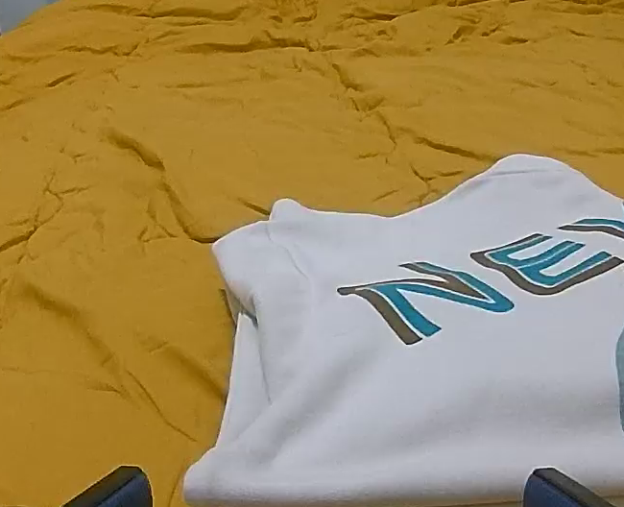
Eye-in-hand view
- the white T-shirt near column 456, row 368 camera depth: 28.9 centimetres
- camera-to-mustard bedspread near column 332, row 126 distance: 75.0 centimetres
- range to the spot at pixel column 90, row 17: 133.5 centimetres
- the spot at pixel column 276, row 241 camera distance: 42.8 centimetres
- camera-to-spot at pixel column 365, row 92 distance: 85.3 centimetres
- range the spot at pixel column 90, row 17 to the white T-shirt near column 456, row 368: 127.7 centimetres
